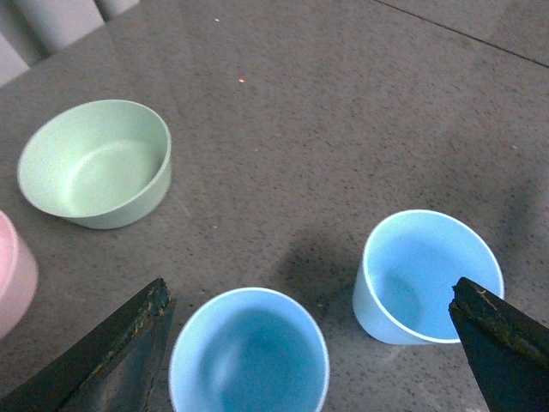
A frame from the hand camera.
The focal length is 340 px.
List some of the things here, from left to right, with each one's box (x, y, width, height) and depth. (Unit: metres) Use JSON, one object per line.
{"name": "pink cup", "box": [0, 210, 38, 129], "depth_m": 0.226}
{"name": "light green bowl", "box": [18, 100, 154, 129], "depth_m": 0.313}
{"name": "light blue cup", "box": [353, 210, 151, 134], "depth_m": 0.245}

